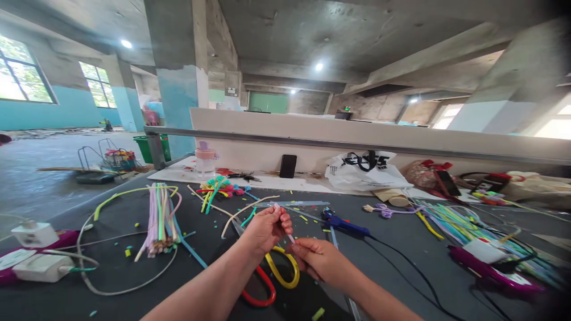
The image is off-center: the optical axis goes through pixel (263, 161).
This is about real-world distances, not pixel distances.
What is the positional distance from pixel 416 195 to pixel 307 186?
1.826ft

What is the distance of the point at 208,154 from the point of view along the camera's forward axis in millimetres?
595

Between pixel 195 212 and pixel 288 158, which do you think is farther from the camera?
pixel 288 158

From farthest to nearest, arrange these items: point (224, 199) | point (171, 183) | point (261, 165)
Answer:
point (261, 165) > point (171, 183) > point (224, 199)

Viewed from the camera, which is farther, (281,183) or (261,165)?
(261,165)

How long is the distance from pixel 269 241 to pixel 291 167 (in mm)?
526

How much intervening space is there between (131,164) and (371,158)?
321.0 centimetres

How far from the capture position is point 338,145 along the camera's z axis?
0.75 m

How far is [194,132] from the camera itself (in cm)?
65.0

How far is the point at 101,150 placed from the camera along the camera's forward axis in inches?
89.41

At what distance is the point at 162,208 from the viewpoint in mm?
378

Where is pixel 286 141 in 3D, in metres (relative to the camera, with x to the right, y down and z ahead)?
(0.116, -0.136, 0.708)

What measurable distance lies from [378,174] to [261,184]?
535 mm

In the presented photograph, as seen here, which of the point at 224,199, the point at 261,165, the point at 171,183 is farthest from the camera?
the point at 261,165

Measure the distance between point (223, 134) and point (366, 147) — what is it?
741 millimetres

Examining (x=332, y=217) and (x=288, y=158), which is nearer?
(x=332, y=217)

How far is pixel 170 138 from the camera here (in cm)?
242.5

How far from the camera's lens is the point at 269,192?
593 millimetres

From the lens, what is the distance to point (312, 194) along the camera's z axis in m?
0.61

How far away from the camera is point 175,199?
448 millimetres

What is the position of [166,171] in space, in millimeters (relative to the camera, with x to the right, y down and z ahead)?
(-504, 69, 715)

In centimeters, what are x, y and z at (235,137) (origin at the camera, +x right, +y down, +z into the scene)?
(-13.9, -15.4, 68.0)

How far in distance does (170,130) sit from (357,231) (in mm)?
856
